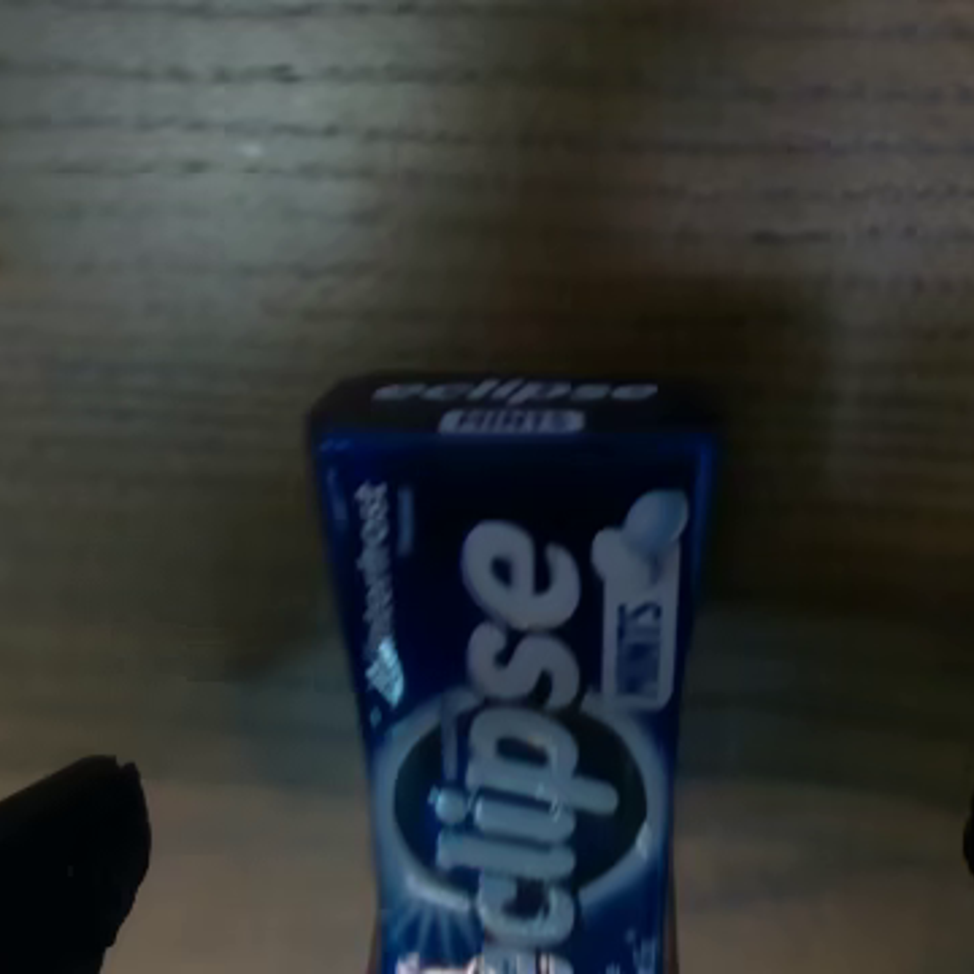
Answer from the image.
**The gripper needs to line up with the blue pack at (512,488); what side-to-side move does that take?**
left: 0.5 cm

